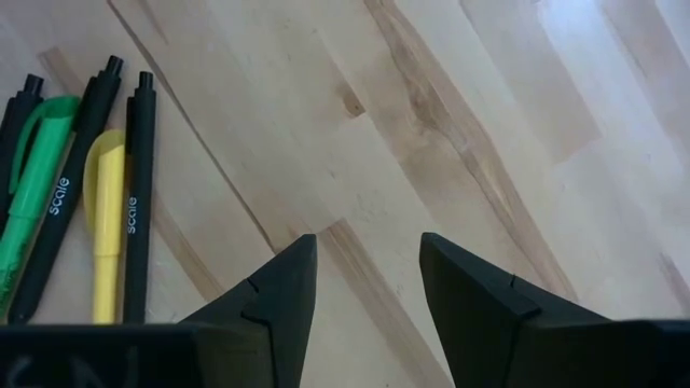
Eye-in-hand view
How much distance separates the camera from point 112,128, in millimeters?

182 mm

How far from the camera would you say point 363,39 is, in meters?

0.206 m

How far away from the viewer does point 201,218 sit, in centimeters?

18.8 cm

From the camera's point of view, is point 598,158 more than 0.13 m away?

yes

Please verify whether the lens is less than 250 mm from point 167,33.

yes

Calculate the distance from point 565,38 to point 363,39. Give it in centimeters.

13.7 cm

